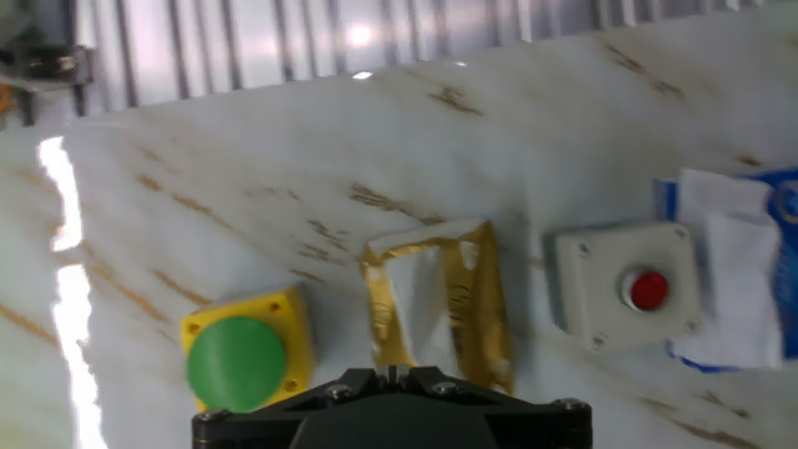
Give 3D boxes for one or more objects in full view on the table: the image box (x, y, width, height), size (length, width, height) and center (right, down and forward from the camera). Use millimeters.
yellow snack packet: [360, 218, 154, 176], [125, 96, 93], [27, 64, 389] mm

